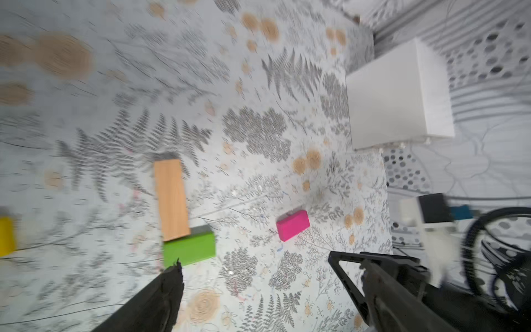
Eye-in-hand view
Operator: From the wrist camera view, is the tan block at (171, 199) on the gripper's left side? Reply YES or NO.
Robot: YES
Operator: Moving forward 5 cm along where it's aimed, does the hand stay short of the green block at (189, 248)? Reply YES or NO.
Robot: YES
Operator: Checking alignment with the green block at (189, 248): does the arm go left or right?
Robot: left
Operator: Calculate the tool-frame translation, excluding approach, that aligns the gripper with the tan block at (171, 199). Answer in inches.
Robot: left by 4.5 in / down by 1.8 in
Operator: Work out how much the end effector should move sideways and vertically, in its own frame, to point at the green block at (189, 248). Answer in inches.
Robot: left by 3.8 in / down by 3.9 in
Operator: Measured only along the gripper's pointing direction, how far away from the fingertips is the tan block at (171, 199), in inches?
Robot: roughly 4.7 in
